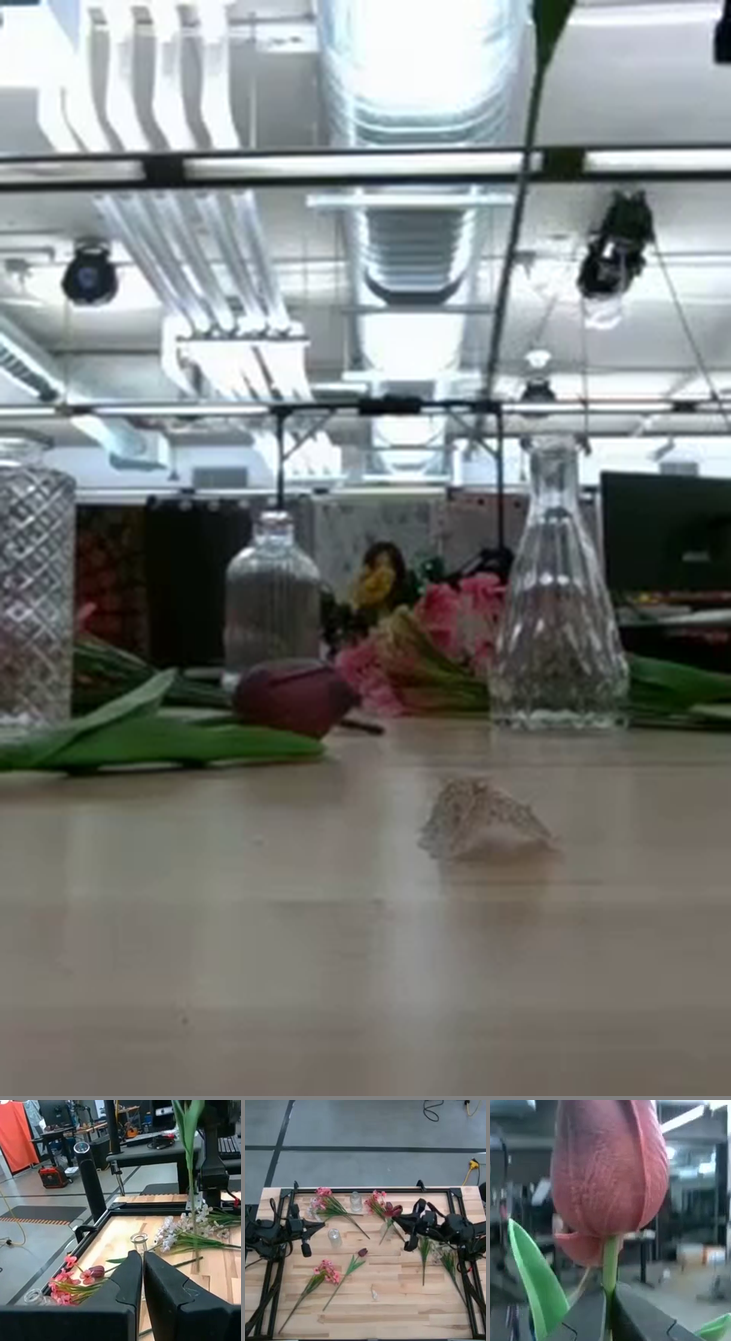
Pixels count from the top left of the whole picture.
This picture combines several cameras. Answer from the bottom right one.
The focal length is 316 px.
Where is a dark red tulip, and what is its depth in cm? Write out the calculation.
Position in the image: (608, 1161)
Endpoints: (550, 1170), (667, 1170)
Size in pixels = 667 - 550 = 117 px
Real size ~ 3.7 cm
Distance = focal length * real size / size in pixels = 316 * 3.7 / 117 = 10.0 cm
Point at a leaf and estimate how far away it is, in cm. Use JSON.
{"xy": [539, 1283], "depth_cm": 12.6}
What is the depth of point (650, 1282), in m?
4.883
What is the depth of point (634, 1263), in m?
5.205
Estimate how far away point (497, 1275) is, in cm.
36.5
